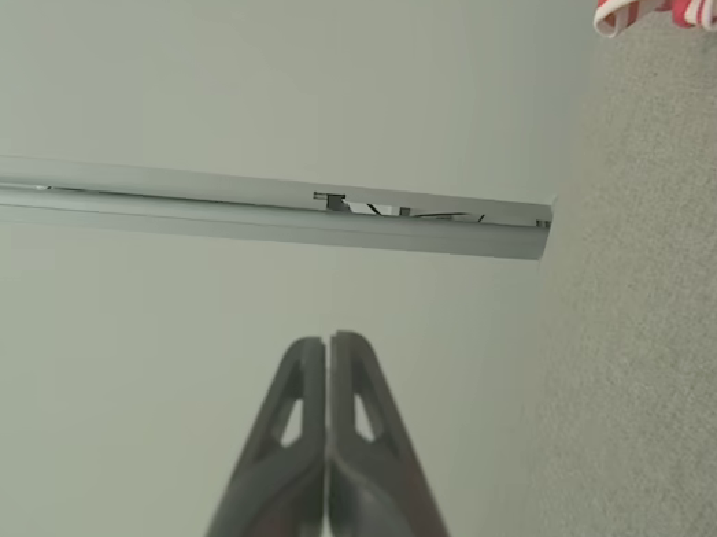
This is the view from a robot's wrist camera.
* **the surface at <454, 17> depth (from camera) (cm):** 67.0
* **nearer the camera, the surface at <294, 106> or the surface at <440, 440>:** surface at <294, 106>
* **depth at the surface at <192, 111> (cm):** 69.4
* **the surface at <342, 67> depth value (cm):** 68.4
